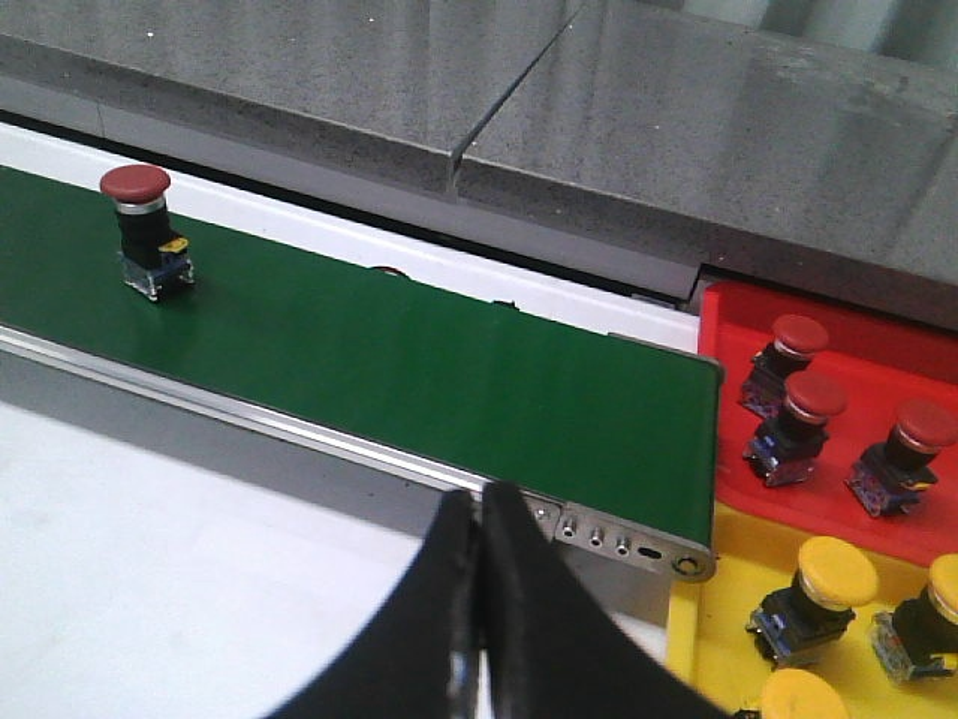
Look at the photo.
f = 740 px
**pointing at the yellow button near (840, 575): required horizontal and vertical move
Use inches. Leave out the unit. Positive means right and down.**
+6.8, +6.3

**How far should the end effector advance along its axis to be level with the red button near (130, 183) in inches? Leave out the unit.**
13.1

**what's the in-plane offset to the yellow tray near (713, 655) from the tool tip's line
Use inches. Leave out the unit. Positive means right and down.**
+4.9, +9.0

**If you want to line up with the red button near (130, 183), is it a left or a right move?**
left

